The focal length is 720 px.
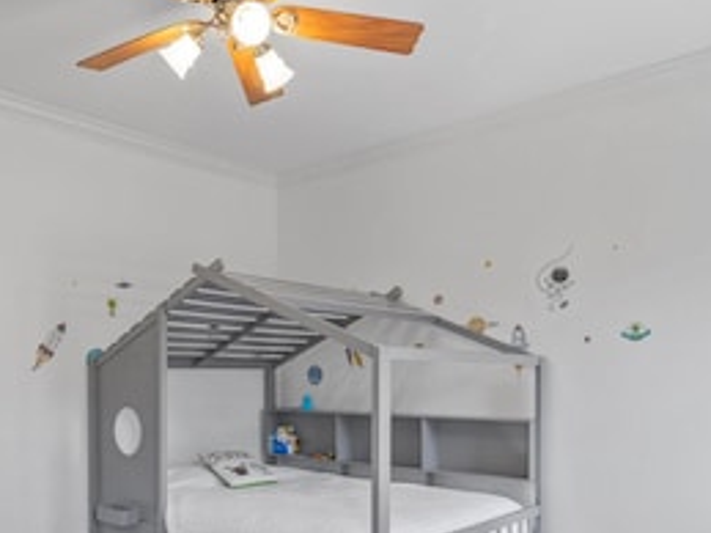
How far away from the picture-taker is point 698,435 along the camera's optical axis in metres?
3.20

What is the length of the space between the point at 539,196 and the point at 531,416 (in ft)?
3.57

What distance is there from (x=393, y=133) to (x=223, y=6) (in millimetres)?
1948

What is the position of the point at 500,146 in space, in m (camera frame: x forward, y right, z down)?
(3.96, 0.72, -0.57)

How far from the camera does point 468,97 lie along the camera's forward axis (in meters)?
3.74

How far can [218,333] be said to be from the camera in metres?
3.87

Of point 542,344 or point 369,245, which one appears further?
point 369,245

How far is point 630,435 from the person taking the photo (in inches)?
133

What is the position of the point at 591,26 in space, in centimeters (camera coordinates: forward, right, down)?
(309, 88, -89)

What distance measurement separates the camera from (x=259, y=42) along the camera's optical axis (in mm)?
2316

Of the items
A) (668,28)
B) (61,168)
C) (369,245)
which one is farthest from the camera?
(369,245)

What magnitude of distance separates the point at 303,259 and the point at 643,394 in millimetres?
2273

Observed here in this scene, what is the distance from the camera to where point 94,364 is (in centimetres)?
364

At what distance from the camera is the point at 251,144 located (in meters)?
4.33

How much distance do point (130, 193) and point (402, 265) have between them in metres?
1.60

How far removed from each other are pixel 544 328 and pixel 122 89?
234cm

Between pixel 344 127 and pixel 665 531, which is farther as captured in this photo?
pixel 344 127

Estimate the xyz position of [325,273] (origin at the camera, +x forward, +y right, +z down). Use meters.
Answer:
(4.67, -0.22, 0.07)

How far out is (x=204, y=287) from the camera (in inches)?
126

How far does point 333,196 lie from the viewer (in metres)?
4.68

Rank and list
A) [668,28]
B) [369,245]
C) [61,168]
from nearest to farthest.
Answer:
[668,28], [61,168], [369,245]

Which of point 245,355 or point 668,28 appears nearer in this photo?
point 668,28

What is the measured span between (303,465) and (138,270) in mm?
1513
